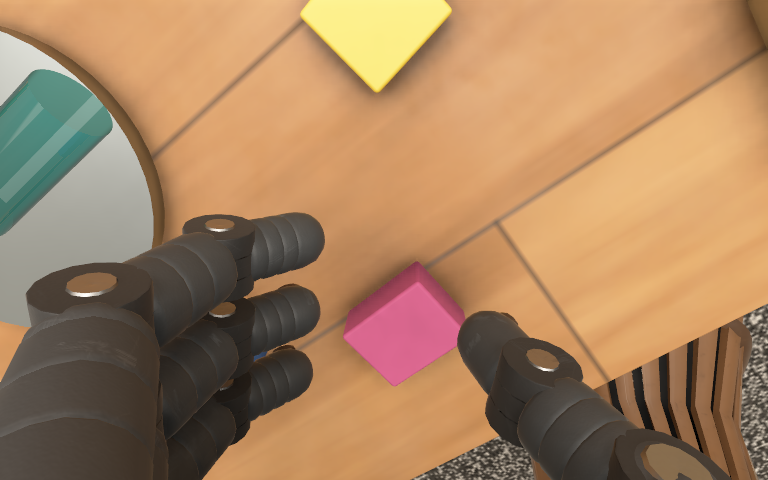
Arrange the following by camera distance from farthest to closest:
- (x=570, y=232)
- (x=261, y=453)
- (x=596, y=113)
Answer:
(x=261, y=453) → (x=570, y=232) → (x=596, y=113)

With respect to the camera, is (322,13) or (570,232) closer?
(322,13)

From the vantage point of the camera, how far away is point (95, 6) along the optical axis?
21.2 cm

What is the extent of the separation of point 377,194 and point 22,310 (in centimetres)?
22.6

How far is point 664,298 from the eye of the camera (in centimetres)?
25.5

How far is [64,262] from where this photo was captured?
0.253m

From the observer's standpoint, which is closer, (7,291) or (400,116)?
(400,116)

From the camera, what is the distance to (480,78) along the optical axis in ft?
0.707

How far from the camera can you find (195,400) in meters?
0.094

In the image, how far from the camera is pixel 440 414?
0.296 meters

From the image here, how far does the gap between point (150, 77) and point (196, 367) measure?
7.30 inches

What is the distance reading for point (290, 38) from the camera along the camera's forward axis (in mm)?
213

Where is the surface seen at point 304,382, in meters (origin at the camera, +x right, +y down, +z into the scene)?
(-0.024, 0.043, 0.135)

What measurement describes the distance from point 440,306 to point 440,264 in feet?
0.097

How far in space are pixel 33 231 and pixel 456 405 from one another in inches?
10.73

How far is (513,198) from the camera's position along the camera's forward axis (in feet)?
0.779

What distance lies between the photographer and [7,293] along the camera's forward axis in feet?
0.862

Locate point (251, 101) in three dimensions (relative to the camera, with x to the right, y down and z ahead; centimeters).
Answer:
(-6.7, -7.0, 22.5)

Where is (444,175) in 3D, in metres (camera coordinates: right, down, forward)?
(0.032, -0.034, 0.235)

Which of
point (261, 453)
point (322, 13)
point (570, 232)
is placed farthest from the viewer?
point (261, 453)

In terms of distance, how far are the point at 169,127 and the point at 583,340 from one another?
26.5 cm

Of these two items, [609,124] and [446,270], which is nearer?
[609,124]
